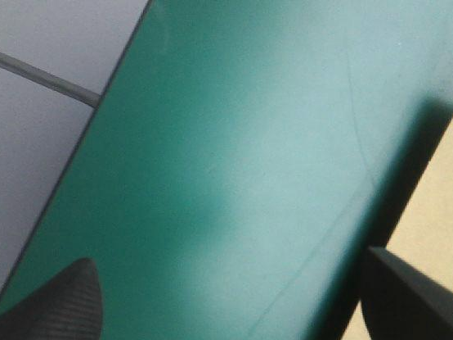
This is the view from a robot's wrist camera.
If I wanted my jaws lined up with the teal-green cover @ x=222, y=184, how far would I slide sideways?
left 0.3 cm
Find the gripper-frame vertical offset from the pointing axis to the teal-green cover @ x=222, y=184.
down 2.7 cm
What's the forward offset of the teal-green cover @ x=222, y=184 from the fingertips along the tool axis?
14.4 cm
